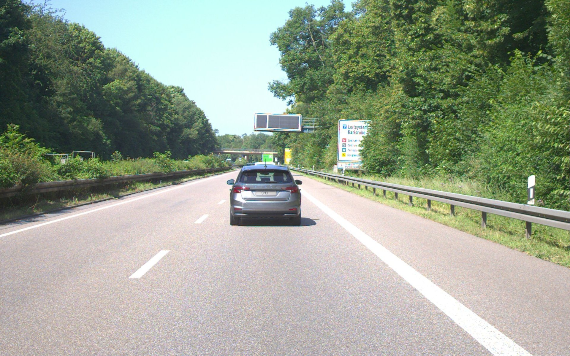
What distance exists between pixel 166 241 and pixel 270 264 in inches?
179

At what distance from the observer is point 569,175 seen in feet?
80.4

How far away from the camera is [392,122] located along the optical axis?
63326mm

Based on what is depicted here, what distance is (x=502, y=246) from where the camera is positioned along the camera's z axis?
750 inches

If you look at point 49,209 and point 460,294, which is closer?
point 460,294

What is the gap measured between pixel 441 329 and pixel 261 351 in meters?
2.07

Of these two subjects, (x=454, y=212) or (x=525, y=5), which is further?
(x=525, y=5)

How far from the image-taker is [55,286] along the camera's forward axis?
12501mm

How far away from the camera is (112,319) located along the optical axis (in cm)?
989

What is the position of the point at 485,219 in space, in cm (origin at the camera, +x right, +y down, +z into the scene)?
(528, 116, 2654)

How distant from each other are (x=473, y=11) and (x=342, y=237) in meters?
26.8

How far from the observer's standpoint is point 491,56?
135 ft

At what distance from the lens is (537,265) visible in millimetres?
15605

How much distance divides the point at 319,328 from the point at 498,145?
24.8 m

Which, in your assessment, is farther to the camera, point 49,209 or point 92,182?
point 92,182

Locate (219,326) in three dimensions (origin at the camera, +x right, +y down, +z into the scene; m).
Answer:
(-0.60, 1.42, 9.54)

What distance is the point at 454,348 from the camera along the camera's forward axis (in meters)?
8.49

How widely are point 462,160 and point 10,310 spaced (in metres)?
33.7

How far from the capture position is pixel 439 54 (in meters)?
45.2

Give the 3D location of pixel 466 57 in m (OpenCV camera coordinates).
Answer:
(8.15, -5.16, 45.11)

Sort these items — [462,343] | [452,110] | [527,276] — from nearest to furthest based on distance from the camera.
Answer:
[462,343], [527,276], [452,110]

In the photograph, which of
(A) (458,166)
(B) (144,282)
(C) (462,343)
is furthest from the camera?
(A) (458,166)

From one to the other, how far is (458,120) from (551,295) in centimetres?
3172
